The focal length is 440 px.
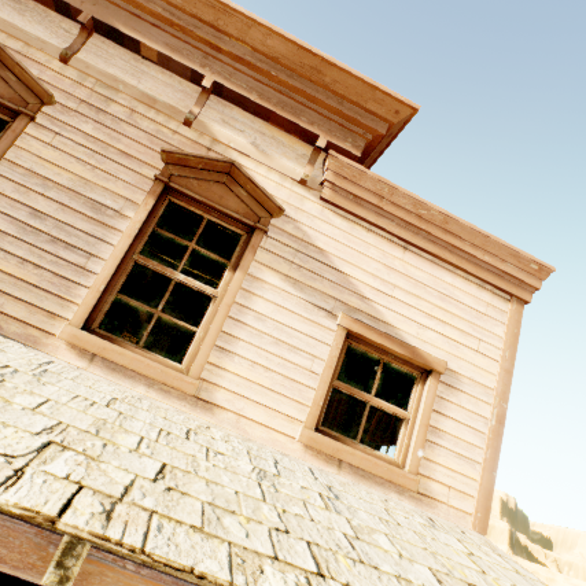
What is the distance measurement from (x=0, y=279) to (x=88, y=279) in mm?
711

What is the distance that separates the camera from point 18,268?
382 cm

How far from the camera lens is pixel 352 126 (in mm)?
5049

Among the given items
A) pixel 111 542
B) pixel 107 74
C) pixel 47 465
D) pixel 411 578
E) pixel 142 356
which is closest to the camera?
pixel 111 542

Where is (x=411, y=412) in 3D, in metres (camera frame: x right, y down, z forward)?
(1.22, 1.23, 4.62)

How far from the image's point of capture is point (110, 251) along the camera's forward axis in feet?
13.4

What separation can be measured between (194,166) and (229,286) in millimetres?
1345

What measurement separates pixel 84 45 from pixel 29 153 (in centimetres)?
144

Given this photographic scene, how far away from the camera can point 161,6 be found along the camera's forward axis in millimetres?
4626

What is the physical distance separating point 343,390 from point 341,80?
3387mm

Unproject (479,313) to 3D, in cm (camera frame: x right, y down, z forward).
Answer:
(215, 23, 514)

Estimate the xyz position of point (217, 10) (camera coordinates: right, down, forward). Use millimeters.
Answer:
(-810, -3038, 4650)

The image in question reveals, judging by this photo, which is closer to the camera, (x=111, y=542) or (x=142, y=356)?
(x=111, y=542)

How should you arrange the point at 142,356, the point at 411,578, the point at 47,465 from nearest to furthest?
the point at 47,465
the point at 411,578
the point at 142,356

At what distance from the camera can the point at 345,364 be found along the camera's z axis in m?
4.71

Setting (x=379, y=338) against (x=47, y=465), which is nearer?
(x=47, y=465)

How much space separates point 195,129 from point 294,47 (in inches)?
55.6

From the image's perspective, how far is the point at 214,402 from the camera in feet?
13.1

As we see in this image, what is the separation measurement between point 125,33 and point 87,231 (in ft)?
7.33

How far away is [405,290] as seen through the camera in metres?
4.93

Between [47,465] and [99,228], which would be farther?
[99,228]

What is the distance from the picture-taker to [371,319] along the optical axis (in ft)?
15.4

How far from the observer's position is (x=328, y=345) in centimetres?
448
